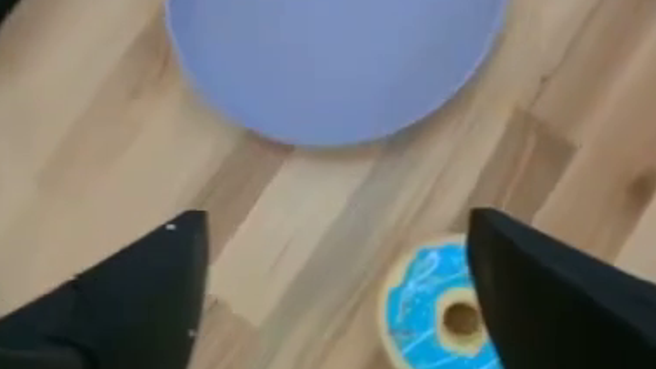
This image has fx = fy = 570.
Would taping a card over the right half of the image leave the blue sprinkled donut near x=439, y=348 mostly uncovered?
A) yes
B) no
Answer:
B
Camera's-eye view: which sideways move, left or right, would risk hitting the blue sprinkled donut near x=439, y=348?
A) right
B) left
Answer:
A
